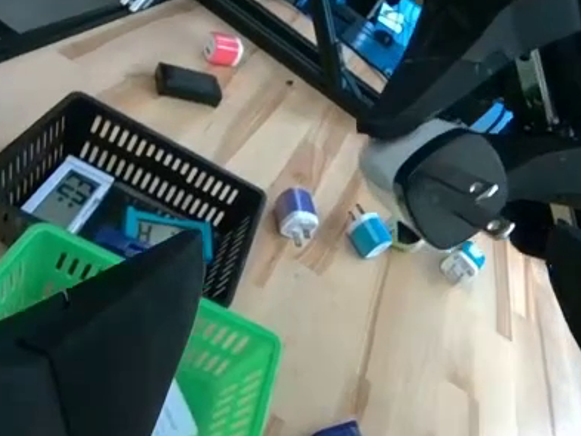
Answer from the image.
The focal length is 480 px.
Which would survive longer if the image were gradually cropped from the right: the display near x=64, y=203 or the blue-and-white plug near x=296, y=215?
the display

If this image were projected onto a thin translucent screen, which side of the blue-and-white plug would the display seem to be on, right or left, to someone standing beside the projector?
left

